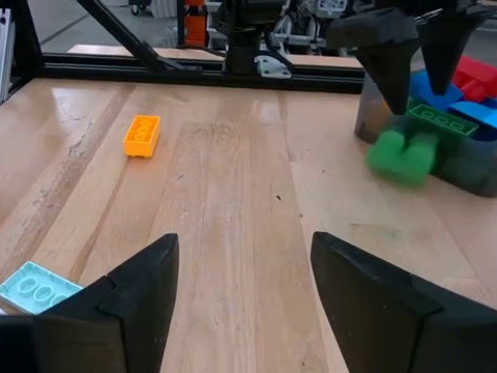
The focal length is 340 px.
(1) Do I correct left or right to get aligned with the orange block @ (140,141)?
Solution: left
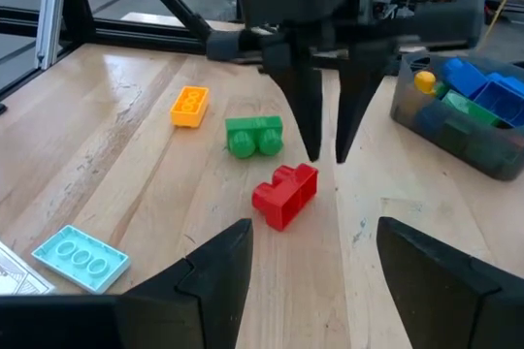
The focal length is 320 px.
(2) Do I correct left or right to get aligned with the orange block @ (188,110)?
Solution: left
